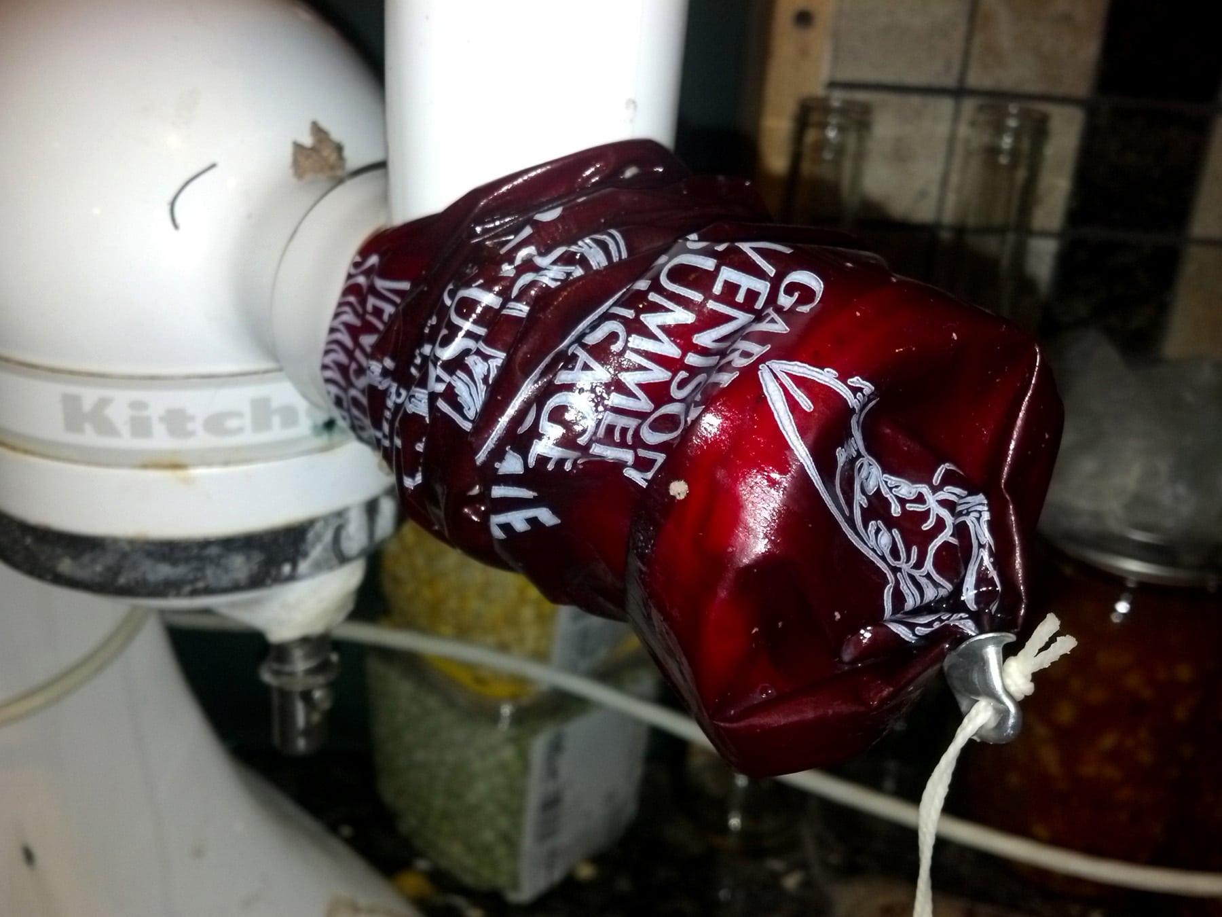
approx. length of the metal clip on casing: 1.9 centimeters
3D distance between the metal clip on casing located at [984, 684] and the kitchenaid logo text located at [175, 417]: 20.3 centimeters
the metal clip on casing or the kitchenaid logo text in front: The metal clip on casing
